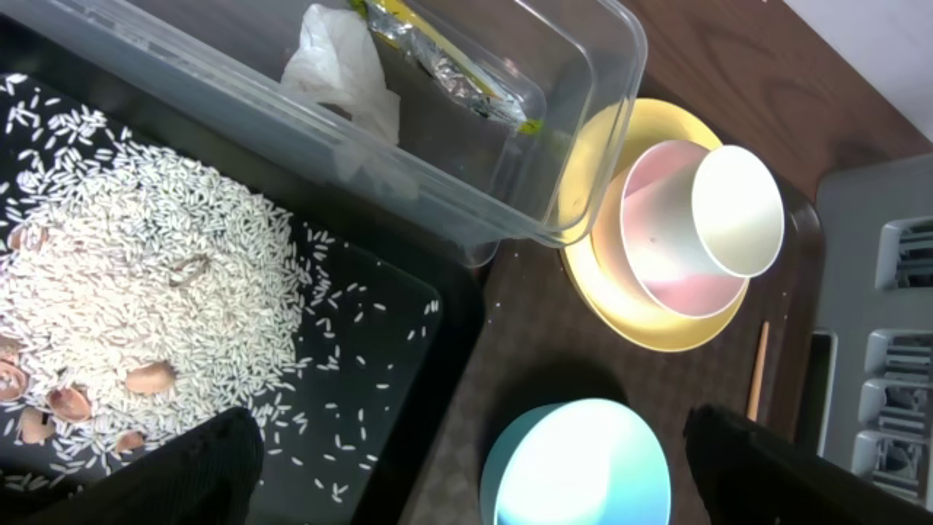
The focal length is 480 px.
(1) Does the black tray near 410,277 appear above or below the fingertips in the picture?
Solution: above
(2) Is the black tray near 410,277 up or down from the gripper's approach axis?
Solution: down
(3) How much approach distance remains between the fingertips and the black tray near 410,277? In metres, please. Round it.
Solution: 0.18 metres
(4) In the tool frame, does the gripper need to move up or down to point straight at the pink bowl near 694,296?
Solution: down
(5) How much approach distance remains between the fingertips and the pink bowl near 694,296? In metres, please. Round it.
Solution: 0.20 metres
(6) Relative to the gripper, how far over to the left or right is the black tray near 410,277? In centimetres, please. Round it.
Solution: left by 4 centimetres
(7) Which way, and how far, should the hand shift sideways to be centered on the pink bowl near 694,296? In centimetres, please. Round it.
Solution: right by 15 centimetres
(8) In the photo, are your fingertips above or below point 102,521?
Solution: above
